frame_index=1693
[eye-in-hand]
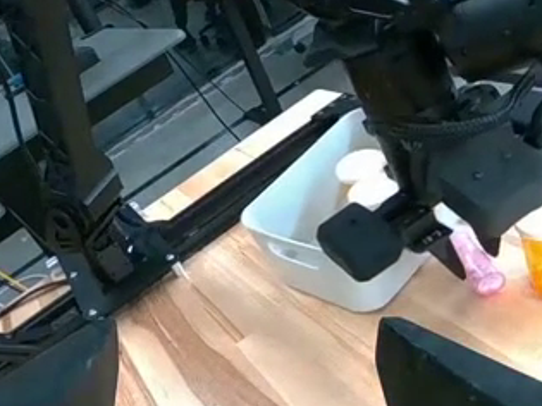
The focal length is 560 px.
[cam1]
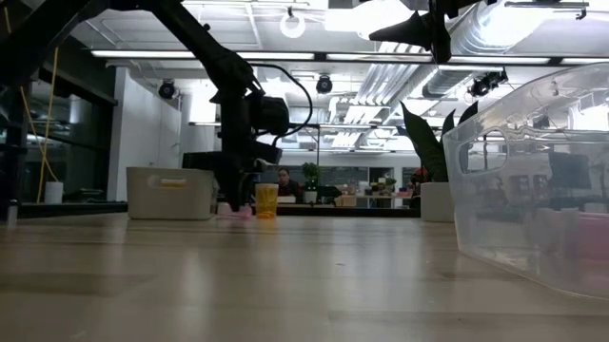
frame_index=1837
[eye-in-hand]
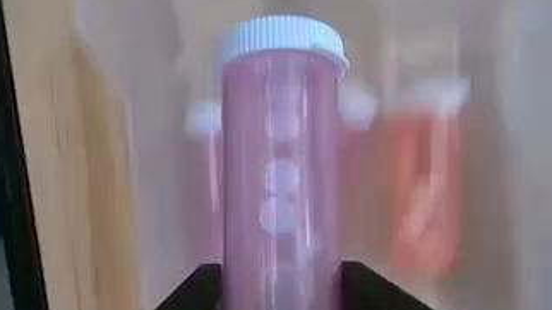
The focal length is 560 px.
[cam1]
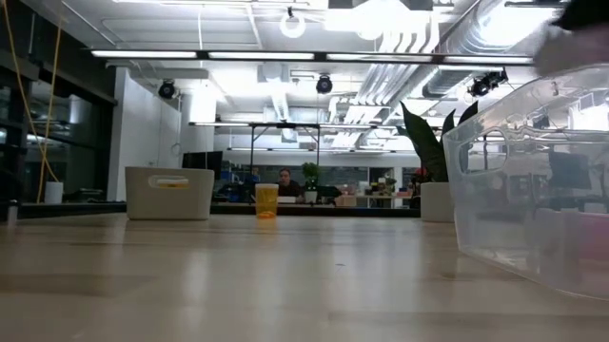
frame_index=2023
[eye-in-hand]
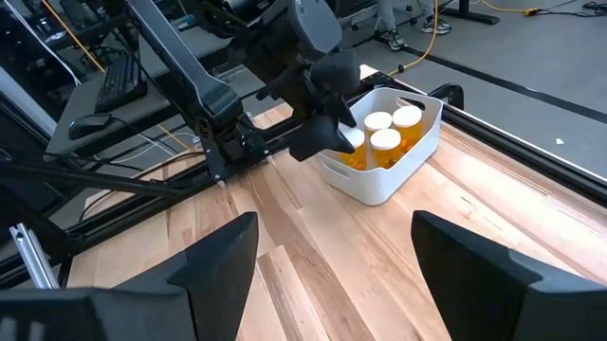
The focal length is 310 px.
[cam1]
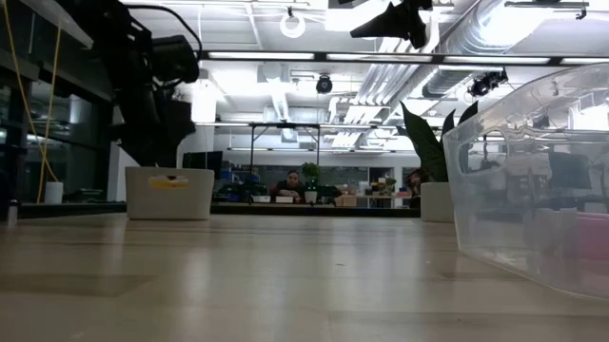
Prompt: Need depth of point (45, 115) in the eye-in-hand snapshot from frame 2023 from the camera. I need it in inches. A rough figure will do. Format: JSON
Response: {"result_in": 108}

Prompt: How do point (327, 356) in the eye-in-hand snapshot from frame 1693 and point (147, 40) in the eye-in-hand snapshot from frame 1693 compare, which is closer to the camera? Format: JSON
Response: {"result": "point (327, 356) in the eye-in-hand snapshot from frame 1693"}

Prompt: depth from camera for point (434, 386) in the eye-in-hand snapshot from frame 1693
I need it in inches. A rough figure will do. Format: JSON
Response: {"result_in": 3}

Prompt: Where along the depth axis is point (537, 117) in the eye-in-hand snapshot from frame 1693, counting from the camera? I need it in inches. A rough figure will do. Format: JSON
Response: {"result_in": 14}

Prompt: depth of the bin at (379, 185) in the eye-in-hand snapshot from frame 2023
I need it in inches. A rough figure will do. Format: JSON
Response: {"result_in": 17}

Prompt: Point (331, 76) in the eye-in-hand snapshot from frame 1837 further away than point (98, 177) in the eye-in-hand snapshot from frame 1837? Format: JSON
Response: {"result": false}

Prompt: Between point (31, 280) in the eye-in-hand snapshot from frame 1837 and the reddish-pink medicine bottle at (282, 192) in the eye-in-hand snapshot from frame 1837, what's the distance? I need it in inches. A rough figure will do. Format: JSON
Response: {"result_in": 9}

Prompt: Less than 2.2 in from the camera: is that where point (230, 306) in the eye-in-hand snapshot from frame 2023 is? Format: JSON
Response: {"result": false}

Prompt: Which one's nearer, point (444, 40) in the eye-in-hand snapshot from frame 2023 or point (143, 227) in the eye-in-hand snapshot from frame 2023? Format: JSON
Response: {"result": "point (143, 227) in the eye-in-hand snapshot from frame 2023"}

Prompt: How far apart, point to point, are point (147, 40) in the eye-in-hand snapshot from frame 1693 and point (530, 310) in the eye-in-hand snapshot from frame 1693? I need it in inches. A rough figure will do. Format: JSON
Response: {"result_in": 33}

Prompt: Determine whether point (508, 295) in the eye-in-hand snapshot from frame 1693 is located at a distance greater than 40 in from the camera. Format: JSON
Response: {"result": false}

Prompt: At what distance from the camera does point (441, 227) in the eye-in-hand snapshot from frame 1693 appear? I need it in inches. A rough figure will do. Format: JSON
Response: {"result_in": 16}

